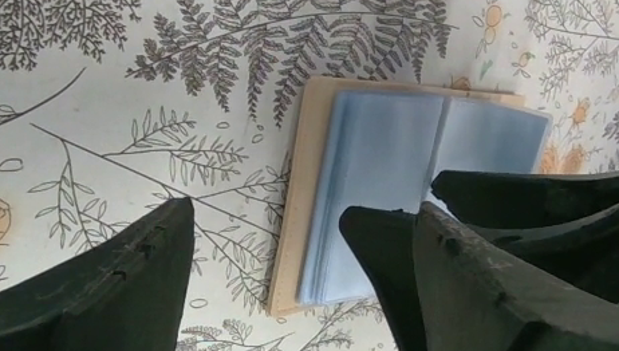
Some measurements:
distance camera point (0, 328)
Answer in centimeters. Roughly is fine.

7 cm

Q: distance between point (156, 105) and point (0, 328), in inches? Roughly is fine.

5 in

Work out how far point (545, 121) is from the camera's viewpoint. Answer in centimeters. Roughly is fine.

35 cm

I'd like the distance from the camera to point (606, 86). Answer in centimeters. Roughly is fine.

39 cm

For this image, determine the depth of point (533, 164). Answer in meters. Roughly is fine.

0.35 m

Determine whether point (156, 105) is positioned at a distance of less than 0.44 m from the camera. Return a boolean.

true

